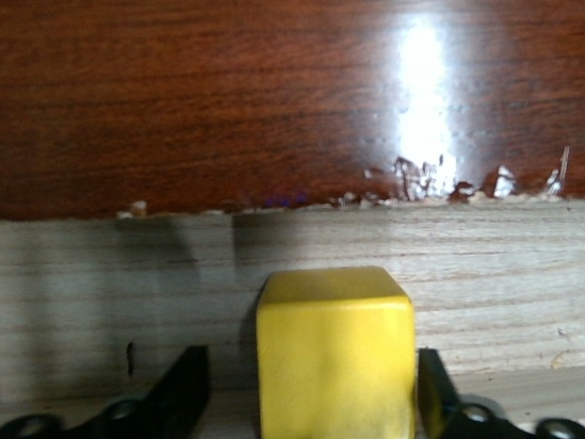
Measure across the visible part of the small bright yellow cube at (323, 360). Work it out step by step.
Actual size ≈ 5.0 cm
Opposite edges: (258, 363), (414, 356)
Size in pixels = √((414 - 258)² + (363 - 356)²) = 156 px
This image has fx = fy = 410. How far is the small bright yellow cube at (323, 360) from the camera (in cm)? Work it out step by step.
Depth = focal length · actual size / size in pixels = 410 · 5.0 / 156 = 13.1 cm
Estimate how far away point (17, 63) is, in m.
0.078
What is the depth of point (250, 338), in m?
0.171
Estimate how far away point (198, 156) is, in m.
0.082
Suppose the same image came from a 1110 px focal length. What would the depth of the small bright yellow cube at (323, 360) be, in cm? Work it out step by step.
Depth = focal length · actual size / size in pixels = 1110 · 5.0 / 156 = 35.6 cm
